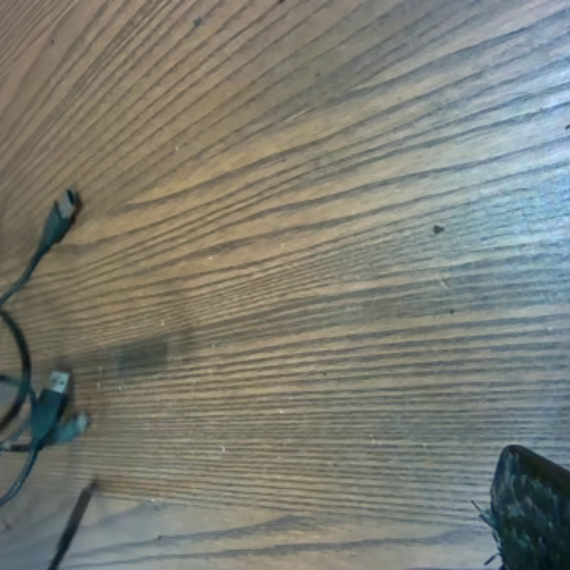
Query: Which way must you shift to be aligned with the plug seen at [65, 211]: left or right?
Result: left
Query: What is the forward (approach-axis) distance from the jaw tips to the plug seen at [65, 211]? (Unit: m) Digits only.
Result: 0.226
